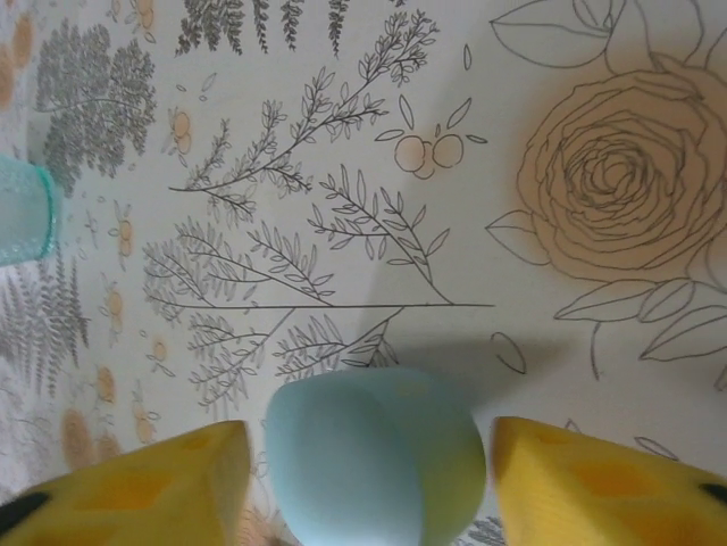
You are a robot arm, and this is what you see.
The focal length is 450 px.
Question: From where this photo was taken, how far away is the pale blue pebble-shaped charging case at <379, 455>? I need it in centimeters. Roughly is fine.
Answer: 9cm

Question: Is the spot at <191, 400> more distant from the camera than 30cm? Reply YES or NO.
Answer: NO

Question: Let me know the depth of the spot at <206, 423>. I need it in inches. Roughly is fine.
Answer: 7in

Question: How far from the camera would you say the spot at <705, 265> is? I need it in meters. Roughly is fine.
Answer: 0.08m

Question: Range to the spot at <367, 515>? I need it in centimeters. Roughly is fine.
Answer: 9cm

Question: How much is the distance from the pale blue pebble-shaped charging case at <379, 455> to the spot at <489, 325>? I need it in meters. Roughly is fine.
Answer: 0.04m

